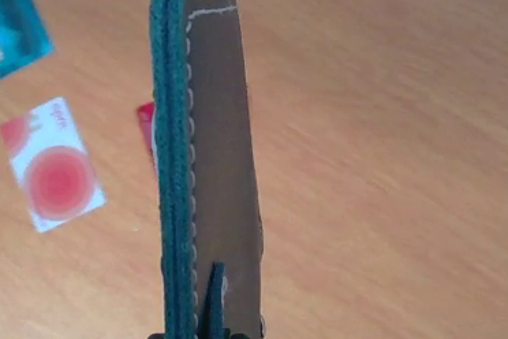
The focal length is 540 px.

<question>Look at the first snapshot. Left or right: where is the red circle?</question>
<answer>left</answer>
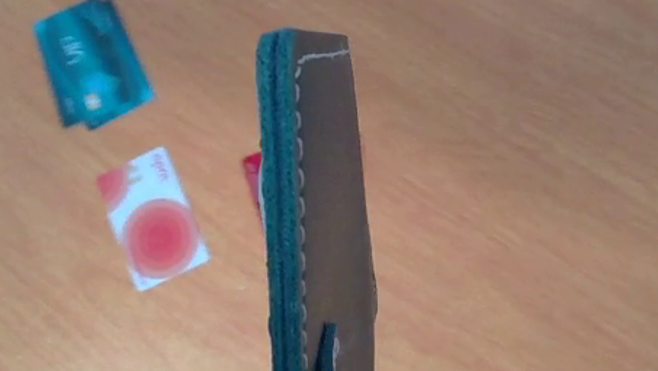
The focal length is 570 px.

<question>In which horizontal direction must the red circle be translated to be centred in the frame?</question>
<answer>right</answer>
